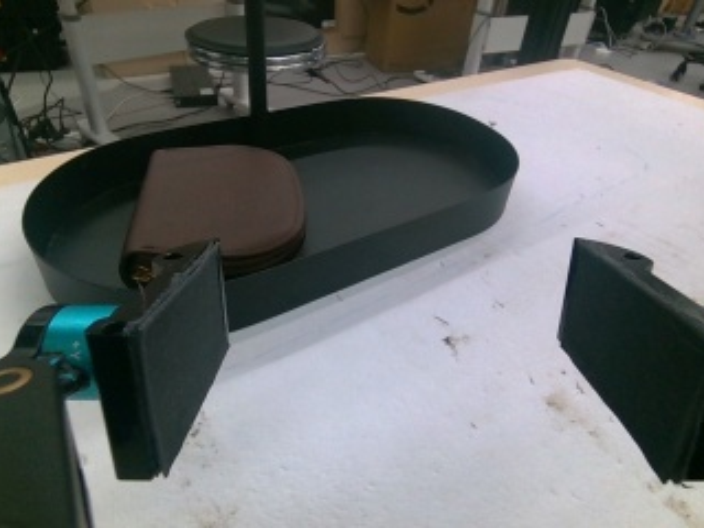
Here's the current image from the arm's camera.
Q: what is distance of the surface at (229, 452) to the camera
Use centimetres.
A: Estimated at 17.2cm.
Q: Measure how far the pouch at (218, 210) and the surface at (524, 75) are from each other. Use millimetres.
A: Around 465mm, point to point.
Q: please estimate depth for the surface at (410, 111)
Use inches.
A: Roughly 14.7in.
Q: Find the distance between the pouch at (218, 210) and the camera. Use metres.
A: About 0.243m from the camera.
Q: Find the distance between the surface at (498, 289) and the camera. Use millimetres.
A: About 253mm.
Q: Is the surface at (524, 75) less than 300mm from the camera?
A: Nope.
